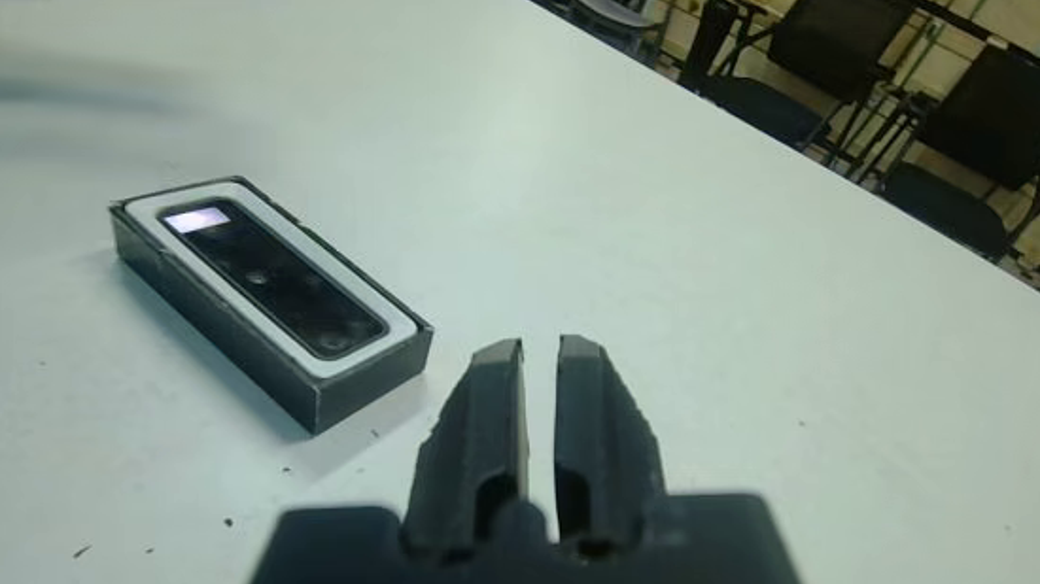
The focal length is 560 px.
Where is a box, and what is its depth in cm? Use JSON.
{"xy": [362, 386], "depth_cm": 17.8}
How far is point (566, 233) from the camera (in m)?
0.310
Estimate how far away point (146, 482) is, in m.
0.147
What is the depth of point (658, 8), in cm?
258.0
